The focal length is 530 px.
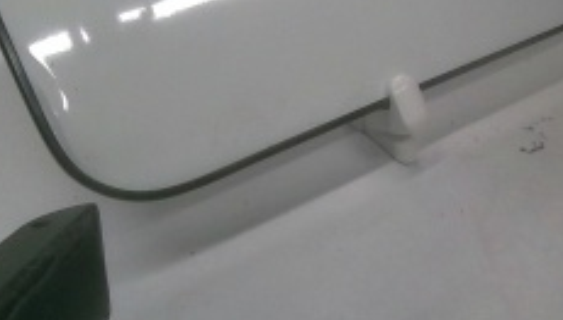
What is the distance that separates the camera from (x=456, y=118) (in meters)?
0.238

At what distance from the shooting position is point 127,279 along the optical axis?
0.575ft

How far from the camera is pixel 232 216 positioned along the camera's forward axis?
196 mm

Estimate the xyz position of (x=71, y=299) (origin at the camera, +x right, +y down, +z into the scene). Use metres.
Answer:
(-0.032, 0.021, 0.079)

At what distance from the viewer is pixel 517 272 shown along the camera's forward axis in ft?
0.579

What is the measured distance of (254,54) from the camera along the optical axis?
181mm

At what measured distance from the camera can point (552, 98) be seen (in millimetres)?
248

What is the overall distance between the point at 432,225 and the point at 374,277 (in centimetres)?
3.3

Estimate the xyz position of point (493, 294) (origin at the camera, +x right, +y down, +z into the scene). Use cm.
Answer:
(7.0, 4.4, 17.0)

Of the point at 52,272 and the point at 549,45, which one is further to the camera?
the point at 549,45

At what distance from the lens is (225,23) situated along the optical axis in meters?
0.178

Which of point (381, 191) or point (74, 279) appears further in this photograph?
point (381, 191)

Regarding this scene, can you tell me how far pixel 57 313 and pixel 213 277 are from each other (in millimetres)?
103

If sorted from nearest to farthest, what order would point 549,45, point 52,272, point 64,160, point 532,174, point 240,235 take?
point 52,272, point 64,160, point 240,235, point 532,174, point 549,45

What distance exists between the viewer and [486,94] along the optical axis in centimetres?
25.1

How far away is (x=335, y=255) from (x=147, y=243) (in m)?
0.067

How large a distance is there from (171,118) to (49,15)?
4.6cm

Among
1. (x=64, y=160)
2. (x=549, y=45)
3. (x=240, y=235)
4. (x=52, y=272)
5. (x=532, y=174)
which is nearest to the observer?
(x=52, y=272)

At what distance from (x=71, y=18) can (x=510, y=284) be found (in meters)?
0.163

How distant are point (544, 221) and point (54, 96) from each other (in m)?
0.173

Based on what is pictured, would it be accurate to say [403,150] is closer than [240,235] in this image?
No

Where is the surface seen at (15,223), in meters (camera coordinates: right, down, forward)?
(-0.098, 0.024, 0.194)

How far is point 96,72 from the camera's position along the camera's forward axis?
0.530 feet
